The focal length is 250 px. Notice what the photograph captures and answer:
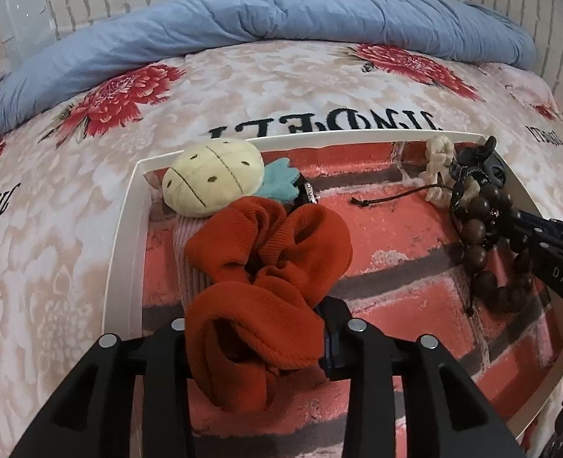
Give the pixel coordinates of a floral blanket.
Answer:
(47,223)

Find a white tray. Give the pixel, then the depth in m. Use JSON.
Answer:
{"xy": [127, 243], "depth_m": 0.123}

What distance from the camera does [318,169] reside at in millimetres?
179

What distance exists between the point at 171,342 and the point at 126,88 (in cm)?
42.5

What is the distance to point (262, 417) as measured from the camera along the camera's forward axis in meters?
0.095

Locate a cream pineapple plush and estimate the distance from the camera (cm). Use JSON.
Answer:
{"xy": [210, 179], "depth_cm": 11.6}

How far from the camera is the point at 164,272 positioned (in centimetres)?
13.7

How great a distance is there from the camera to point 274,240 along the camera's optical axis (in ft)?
0.327

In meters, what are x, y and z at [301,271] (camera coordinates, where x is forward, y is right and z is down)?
(0.093, 0.007, 0.016)

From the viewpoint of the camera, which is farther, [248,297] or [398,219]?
[398,219]

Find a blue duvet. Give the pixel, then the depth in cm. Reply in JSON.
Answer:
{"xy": [267, 15], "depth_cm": 35.9}

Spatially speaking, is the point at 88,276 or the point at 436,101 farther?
the point at 436,101

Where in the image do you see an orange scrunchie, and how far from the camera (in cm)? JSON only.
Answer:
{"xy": [267, 251], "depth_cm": 9.9}

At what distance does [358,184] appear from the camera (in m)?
0.177

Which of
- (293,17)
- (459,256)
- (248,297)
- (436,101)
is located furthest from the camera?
(293,17)

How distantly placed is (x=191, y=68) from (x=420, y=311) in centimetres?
45.4

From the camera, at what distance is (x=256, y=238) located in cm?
10.3

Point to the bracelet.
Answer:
(479,251)

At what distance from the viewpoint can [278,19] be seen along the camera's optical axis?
36.9cm

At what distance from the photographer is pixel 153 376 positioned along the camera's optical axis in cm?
5.4

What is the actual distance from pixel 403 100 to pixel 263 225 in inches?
11.17

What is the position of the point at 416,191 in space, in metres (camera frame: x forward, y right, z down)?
(0.175, 0.108, -0.029)

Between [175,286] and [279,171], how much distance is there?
0.090 meters
